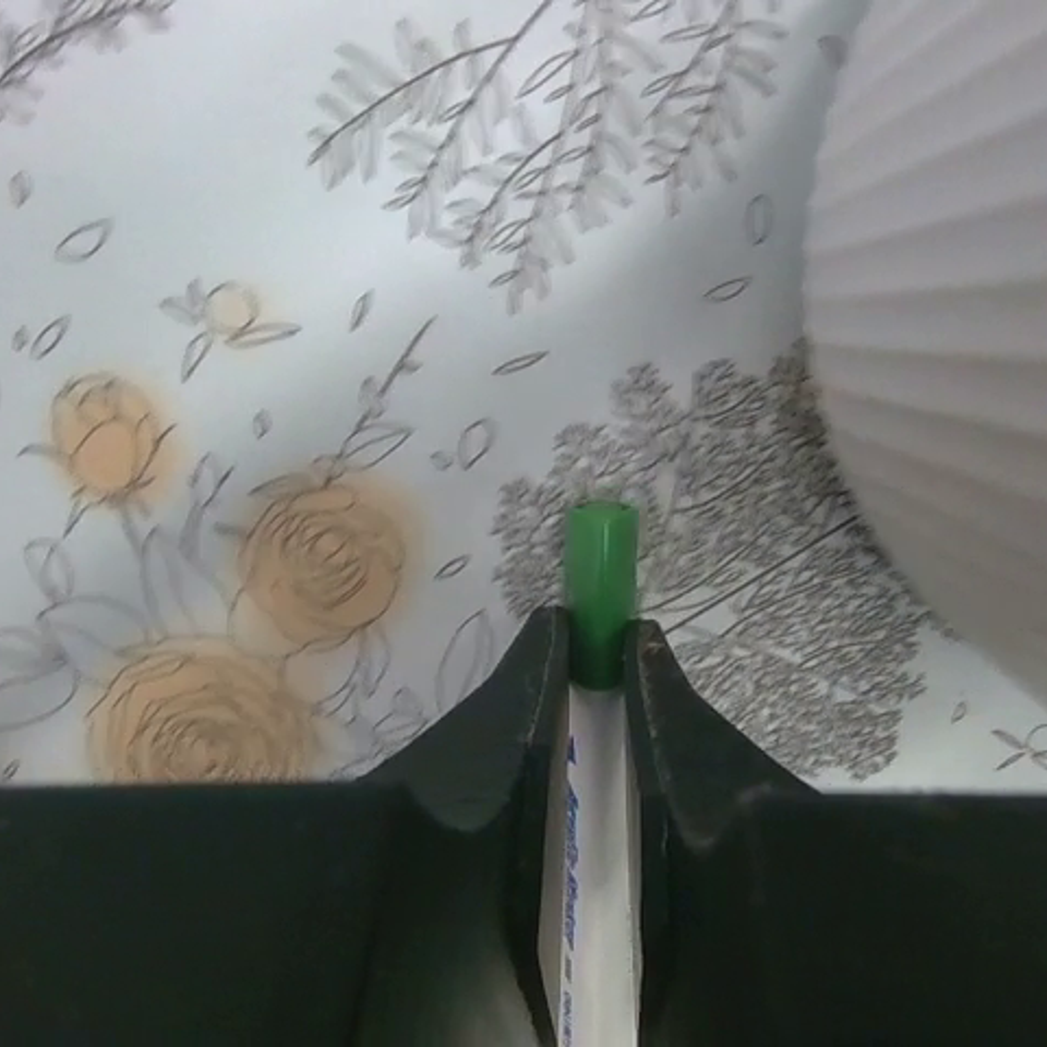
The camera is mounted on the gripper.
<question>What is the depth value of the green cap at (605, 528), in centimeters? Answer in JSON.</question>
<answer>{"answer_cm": 14.1}</answer>
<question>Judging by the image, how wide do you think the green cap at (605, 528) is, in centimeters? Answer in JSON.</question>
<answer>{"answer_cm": 1.2}</answer>
